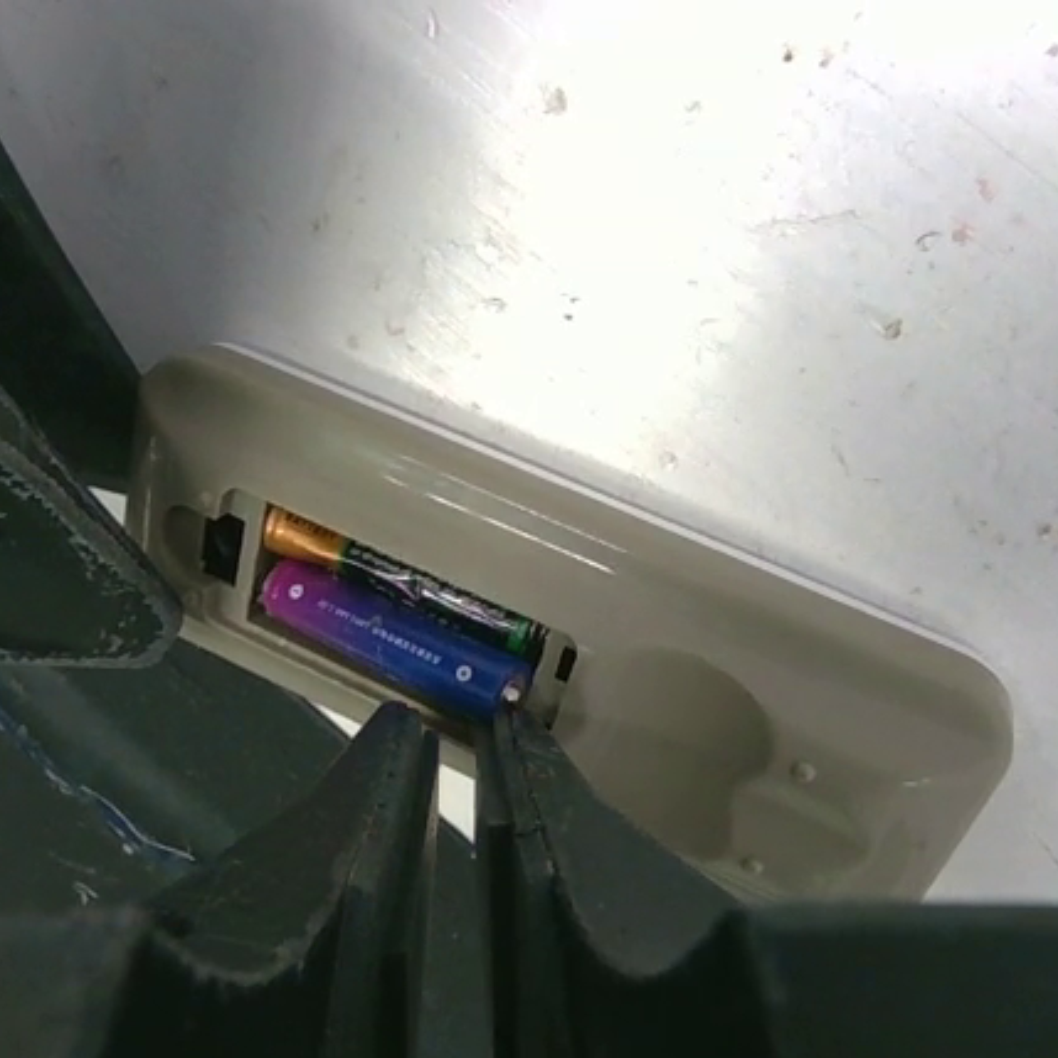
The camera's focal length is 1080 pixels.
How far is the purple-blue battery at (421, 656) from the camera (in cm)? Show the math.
Actual span ~ 4.1 cm
Edges: (264, 584), (517, 700)
Span in pixels = sqrt((517 - 264)**2 + (700 - 584)**2) = 278 px
Distance = focal length * actual span / span in pixels = 1080 * 4.1 / 278 = 15.9 cm
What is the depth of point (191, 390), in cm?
15.6
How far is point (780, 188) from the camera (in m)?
0.13
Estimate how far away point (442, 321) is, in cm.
15.5
